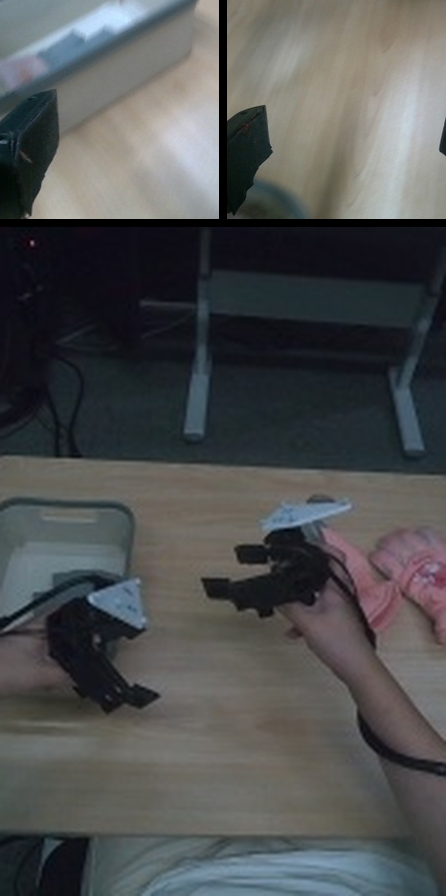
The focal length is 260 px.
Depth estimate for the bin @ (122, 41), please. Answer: The bin @ (122, 41) is at a depth of 22.4 centimeters.
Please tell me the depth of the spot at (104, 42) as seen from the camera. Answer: The spot at (104, 42) lies at roughly 21.7 centimeters from the camera.
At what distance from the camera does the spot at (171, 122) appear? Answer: Along the camera's viewing axis, the spot at (171, 122) is 26.0 centimeters out.
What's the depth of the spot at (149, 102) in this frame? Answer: Measured from the camera, the spot at (149, 102) is 28.1 centimeters away.
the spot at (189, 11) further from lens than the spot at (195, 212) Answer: Yes.
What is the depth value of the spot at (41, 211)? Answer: From where the picture was taken, the spot at (41, 211) is about 23.9 centimeters away.
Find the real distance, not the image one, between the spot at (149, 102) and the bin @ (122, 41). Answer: The straight-line distance between the spot at (149, 102) and the bin @ (122, 41) is 8.2 centimeters.
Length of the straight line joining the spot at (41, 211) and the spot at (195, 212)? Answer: As the crow flies, the spot at (41, 211) to the spot at (195, 212) is 13.1 centimeters.
